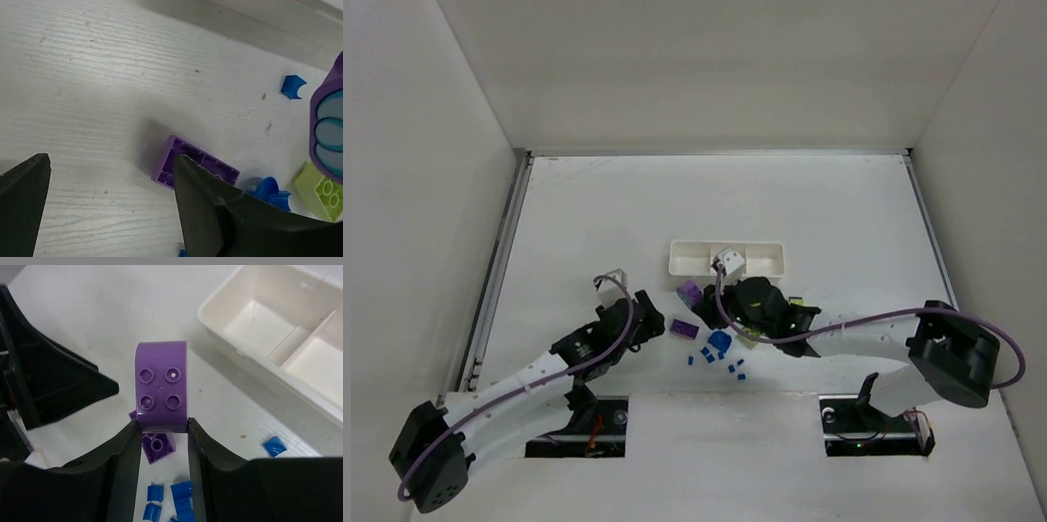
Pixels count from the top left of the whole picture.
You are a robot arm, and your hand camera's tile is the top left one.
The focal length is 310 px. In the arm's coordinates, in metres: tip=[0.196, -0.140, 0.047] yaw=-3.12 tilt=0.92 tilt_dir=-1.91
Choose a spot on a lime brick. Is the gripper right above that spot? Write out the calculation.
Lime brick: at (321, 188)
Going straight down, the gripper lands at: (87, 150)
Gap right in the picture ≈ 0.204 m
Gap up in the picture ≈ -0.044 m
Picture right, in the arm's axes = (cos(yaw), sin(yaw)) = (cos(-3.12), sin(-3.12)) = (-1.000, -0.022)
Picture up, in the arm's axes = (-sin(yaw), cos(yaw)) = (0.022, -1.000)
Move = gap right * picture right + gap up * picture up = 0.204 * (-1.000, -0.022) + (-0.044) * (0.022, -1.000) = (-0.205, 0.040) m
Goal = tip + move = (0.196, -0.140) + (-0.205, 0.040) = (-0.009, -0.100) m
Distance to move = sqrt((-0.205)^2 + 0.040^2) = 0.209 m
Lined up (within 0.02 m)? 0.209 >= 0.02, so no
